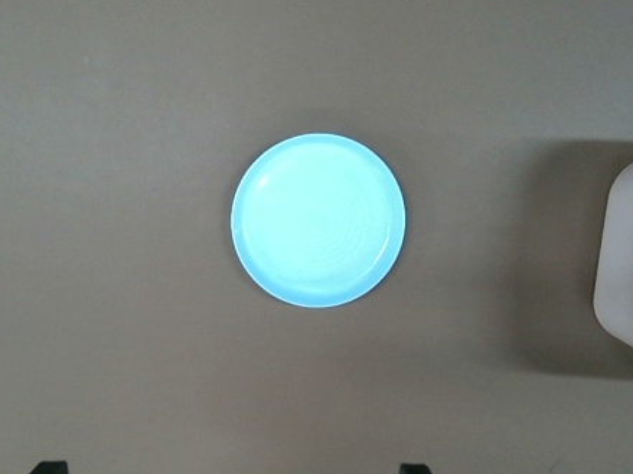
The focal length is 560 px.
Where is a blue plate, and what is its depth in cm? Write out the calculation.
Location: (319, 206)
Opposite edges: (231, 221), (404, 221)
Size in the image = 404 - 231 = 173 px
Real size: about 18.6 cm
Depth = focal length * real size / size in the image = 560 * 18.6 / 173 = 60.2 cm
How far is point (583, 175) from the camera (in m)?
0.59
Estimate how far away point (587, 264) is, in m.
0.61
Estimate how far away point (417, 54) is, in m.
0.58
